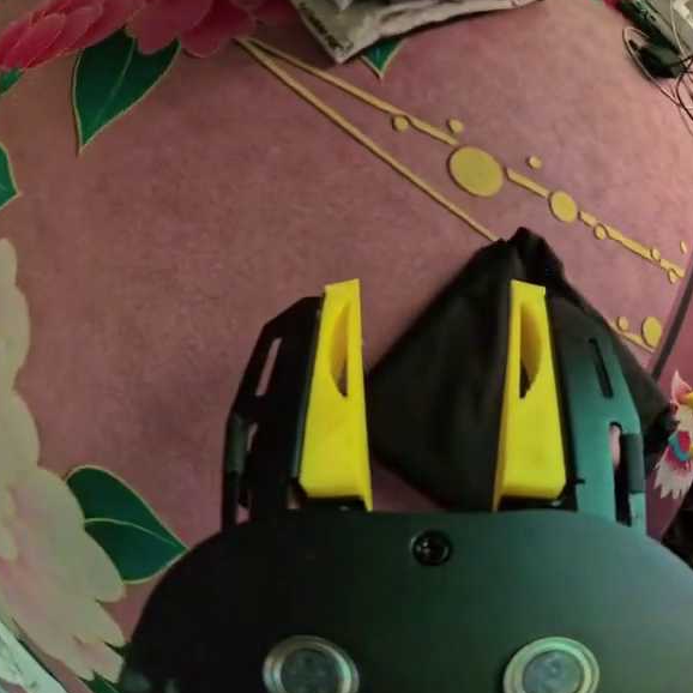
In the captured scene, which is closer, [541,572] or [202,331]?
[541,572]

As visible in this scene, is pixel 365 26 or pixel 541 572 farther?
pixel 365 26

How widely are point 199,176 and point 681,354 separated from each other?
52.9 cm

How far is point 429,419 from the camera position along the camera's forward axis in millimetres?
231

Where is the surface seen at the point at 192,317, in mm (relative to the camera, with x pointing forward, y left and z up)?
(248, 118, 18)

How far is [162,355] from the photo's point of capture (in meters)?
0.246

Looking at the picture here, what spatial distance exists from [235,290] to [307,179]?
0.105m

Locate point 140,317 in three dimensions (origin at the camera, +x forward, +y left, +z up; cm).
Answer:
(24.7, 16.4, 1.6)

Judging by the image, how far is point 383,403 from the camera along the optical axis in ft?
0.776

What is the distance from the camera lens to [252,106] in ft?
0.831

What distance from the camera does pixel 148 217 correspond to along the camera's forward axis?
249mm

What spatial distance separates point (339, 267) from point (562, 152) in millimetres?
258

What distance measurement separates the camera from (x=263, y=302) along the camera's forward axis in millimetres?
249

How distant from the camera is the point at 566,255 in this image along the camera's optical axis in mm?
251

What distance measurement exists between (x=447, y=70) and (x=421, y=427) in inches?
13.31

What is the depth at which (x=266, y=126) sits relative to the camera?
9.96 inches

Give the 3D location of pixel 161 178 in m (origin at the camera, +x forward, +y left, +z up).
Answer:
(0.250, 0.168, 0.133)

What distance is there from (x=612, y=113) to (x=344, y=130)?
0.336 metres

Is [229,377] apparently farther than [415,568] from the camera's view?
Yes

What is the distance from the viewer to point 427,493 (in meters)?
0.230

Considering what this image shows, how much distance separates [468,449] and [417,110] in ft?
0.958
